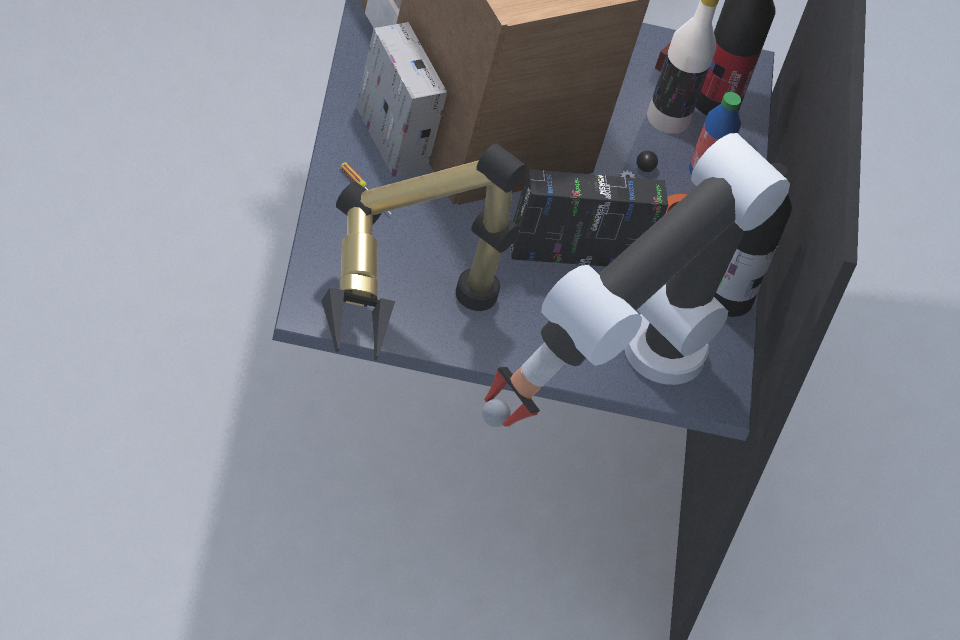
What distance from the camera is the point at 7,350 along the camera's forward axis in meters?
5.035

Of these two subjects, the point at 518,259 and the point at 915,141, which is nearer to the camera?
the point at 518,259

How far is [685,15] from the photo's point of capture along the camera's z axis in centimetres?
595.2

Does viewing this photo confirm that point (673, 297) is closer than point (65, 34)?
Yes

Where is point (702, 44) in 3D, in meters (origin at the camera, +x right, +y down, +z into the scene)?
(0.373, -0.462, 4.649)

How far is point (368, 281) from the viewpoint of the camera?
4256mm

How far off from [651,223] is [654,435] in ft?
2.611

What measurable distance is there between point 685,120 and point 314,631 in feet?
3.569

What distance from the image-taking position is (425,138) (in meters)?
4.563

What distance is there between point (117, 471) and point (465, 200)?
0.835 meters

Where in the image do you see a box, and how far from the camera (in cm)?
(584, 216), 447.1 cm

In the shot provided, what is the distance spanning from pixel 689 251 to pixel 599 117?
1.745 ft

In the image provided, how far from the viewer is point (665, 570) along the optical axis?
5.002m

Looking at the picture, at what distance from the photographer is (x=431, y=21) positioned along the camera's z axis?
451.1cm

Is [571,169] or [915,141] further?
[915,141]

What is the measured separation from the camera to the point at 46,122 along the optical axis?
17.735ft

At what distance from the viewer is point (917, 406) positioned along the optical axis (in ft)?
17.613

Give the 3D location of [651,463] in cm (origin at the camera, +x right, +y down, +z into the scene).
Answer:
(31.8, 26.6, 515.3)
